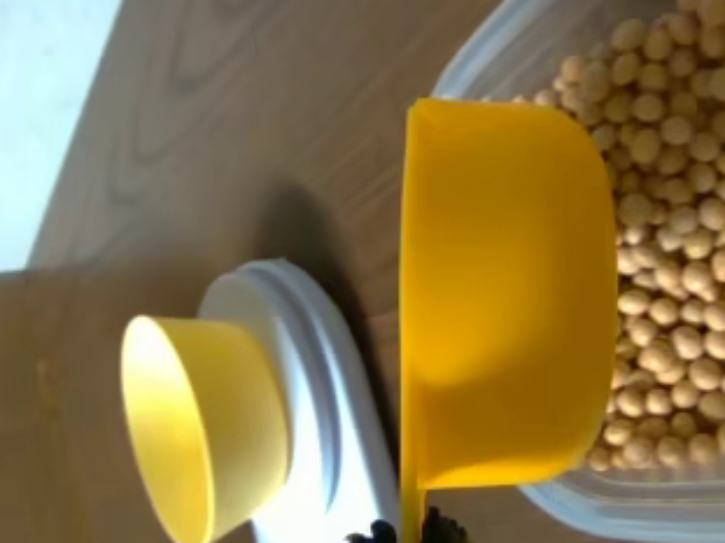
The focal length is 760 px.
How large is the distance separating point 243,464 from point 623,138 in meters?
0.236

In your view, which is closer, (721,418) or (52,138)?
(721,418)

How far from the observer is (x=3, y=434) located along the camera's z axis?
1.054m

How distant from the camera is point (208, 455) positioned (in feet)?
1.067

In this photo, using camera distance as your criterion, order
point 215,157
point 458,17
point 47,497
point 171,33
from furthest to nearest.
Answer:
point 47,497 → point 171,33 → point 215,157 → point 458,17

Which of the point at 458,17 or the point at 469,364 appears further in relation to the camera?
the point at 458,17

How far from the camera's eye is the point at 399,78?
12.53 inches

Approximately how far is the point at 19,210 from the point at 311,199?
2.175ft

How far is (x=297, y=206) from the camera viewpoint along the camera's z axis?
0.406 metres

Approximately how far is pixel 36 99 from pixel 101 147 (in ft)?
0.240

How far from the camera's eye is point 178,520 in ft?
1.295

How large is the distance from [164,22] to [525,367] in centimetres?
49.4

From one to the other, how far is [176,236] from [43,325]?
58.7 cm

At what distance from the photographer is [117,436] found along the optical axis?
2.637ft

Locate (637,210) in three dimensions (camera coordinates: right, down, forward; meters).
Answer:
(0.060, -0.013, 0.164)

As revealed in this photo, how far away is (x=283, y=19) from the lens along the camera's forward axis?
0.395 m

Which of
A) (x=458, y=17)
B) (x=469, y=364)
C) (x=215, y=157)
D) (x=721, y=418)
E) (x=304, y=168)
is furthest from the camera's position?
(x=215, y=157)

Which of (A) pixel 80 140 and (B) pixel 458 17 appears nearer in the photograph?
(B) pixel 458 17

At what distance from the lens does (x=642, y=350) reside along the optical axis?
166 millimetres

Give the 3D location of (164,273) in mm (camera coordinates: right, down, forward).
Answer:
(-154, 3, 600)

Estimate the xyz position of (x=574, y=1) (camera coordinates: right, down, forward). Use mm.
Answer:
(44, -55, 157)

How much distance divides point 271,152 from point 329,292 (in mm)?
90

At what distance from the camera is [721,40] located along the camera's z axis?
15.0 centimetres
